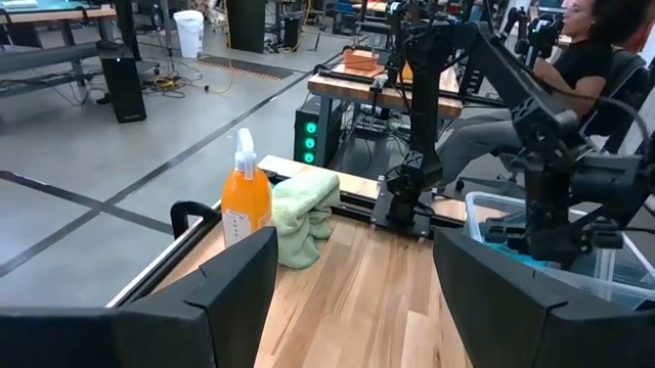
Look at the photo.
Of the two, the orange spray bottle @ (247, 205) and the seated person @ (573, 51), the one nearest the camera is the orange spray bottle.
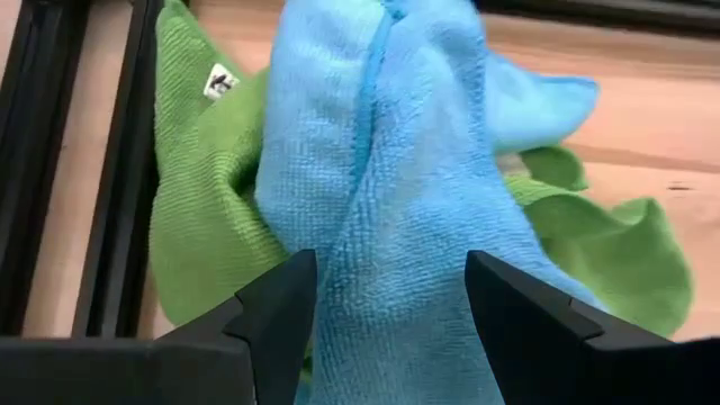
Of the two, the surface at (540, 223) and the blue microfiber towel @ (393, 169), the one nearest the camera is the blue microfiber towel @ (393, 169).
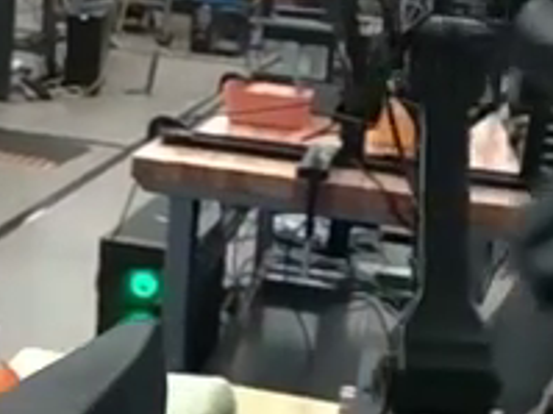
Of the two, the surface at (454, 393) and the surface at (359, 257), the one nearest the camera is the surface at (454, 393).
